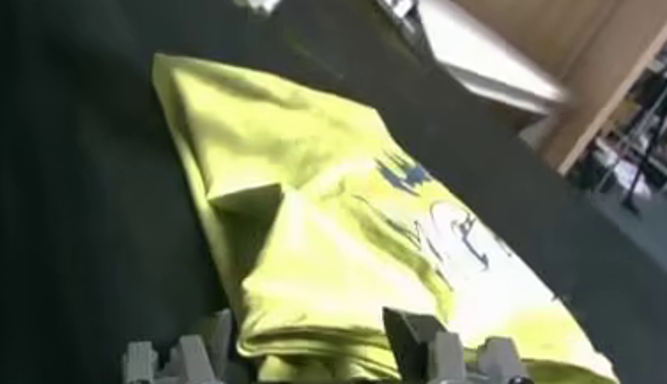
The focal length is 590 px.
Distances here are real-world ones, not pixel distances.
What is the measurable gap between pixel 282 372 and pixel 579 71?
147.8 cm

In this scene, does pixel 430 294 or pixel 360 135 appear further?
pixel 360 135

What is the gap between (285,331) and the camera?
0.246 meters

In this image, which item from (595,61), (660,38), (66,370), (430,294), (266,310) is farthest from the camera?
(595,61)

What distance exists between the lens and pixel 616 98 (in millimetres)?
1199

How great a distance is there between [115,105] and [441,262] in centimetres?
21.4

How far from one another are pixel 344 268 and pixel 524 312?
10.4cm

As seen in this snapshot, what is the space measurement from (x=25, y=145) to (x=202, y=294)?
0.127 m

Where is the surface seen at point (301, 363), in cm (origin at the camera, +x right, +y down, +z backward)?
(-1.4, 7.4, -25.2)

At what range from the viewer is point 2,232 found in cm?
25.7

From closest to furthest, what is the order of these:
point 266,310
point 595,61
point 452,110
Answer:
1. point 266,310
2. point 452,110
3. point 595,61

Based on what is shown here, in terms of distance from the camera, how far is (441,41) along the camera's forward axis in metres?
1.132

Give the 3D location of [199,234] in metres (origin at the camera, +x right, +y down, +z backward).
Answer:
(-0.069, 0.022, -0.292)

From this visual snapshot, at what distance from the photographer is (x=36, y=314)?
223 mm

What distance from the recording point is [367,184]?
1.103ft

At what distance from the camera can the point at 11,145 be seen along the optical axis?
0.961 feet

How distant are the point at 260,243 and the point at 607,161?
422.3cm

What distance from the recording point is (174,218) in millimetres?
291

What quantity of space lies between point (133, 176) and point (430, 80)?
54.7 centimetres

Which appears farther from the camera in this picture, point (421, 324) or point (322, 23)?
point (322, 23)

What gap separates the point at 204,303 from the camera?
256 millimetres

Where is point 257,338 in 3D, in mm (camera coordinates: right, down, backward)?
(-33, 63, -248)
